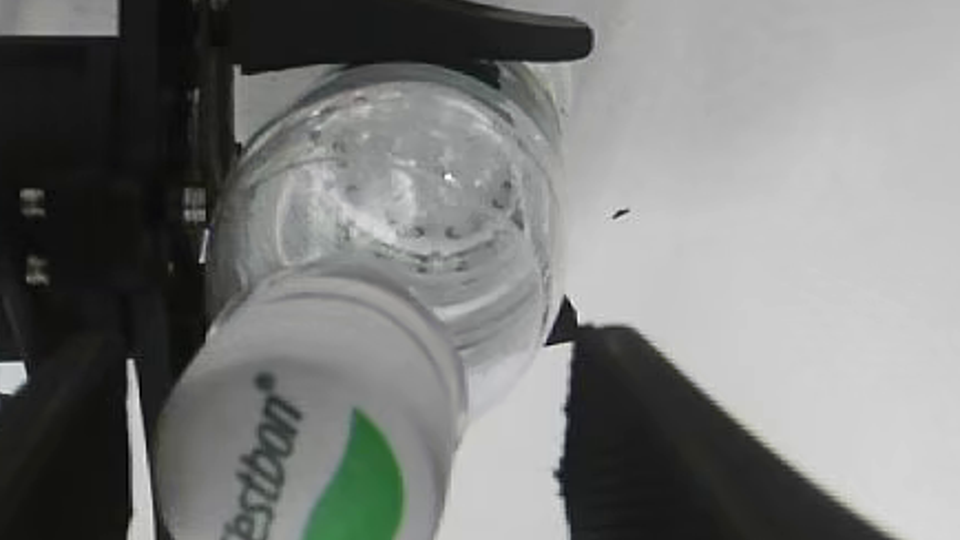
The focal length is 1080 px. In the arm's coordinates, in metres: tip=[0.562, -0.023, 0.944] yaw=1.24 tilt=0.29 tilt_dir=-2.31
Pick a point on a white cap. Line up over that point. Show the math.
White cap: at (308, 423)
Spot straight below the gripper: (351, 410)
Offset right in the image ≈ -0.002 m
Offset up in the image ≈ 0.003 m
Image right, in the arm's axes = (cos(yaw), sin(yaw)) = (cos(1.24), sin(1.24)) = (0.325, 0.946)
Image up, in the arm's axes = (-sin(yaw), cos(yaw)) = (-0.946, 0.325)
Move = offset right × image right + offset up × image up = -0.002 × (0.325, 0.946) + 0.003 × (-0.946, 0.325) = (-0.003, -0.001) m
Target = tip + move = (0.562, -0.023) + (-0.003, -0.001) = (0.559, -0.024) m
Length of the move = √((-0.003)² + (-0.001)²) = 0.003 m
Already lined up (within 0.02 m)? 0.003 < 0.02, so yes
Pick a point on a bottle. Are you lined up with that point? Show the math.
Bottle: at (388, 235)
Spot straight below the gripper: (351, 410)
Offset right in the image ≈ -0.005 m (as if seen from straight overhead; perspective puts the point's pixel right of the landing spot)
Offset up in the image ≈ 0.005 m
Image right, in the arm's axes = (cos(yaw), sin(yaw)) = (cos(1.24), sin(1.24)) = (0.325, 0.946)
Image up, in the arm's axes = (-sin(yaw), cos(yaw)) = (-0.946, 0.325)
Move = offset right × image right + offset up × image up = -0.005 × (0.325, 0.946) + 0.005 × (-0.946, 0.325) = (-0.006, -0.003) m
Target = tip + move = (0.562, -0.023) + (-0.006, -0.003) = (0.556, -0.026) m
Length of the move = √((-0.006)² + (-0.003)²) = 0.007 m
Lined up (within 0.02 m)? 0.007 < 0.02, so yes
